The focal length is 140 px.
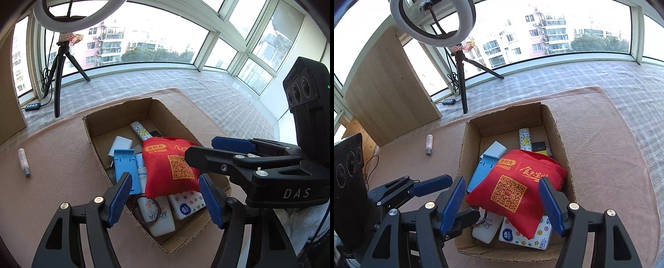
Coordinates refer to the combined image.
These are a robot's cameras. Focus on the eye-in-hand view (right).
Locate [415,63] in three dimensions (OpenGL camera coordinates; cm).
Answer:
(-33.5, 29.3, -42.1)

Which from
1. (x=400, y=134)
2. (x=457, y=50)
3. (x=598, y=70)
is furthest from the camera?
(x=400, y=134)

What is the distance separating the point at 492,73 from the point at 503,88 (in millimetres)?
71

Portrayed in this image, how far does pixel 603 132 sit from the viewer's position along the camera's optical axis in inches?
9.18

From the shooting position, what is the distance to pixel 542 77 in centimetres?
41.9

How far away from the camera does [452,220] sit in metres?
0.07

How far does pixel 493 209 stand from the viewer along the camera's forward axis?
6.32 inches

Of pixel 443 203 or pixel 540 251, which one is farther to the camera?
pixel 540 251

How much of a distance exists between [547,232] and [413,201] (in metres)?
0.35

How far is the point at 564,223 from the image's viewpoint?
2.26 inches

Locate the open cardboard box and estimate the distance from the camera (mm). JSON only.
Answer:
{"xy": [466, 153], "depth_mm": 254}

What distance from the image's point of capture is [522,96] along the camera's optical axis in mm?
388

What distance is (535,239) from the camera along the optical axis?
0.14 m

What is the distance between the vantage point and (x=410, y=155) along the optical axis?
0.41 m

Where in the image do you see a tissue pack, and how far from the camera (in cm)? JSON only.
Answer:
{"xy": [523, 242], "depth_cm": 14.7}

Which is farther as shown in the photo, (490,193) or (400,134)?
(400,134)

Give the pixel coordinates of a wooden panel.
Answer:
[386,89]

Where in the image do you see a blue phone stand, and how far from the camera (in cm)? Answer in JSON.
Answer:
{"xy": [481, 173], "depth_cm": 23.4}

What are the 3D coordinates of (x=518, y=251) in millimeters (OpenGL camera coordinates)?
(29, -181, -150)

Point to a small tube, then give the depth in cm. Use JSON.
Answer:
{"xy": [428, 145], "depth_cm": 37.5}

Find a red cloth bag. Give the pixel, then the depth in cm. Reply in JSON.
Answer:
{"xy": [518, 189], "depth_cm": 16.0}

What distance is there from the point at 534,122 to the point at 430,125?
383 mm

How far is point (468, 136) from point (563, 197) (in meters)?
0.23
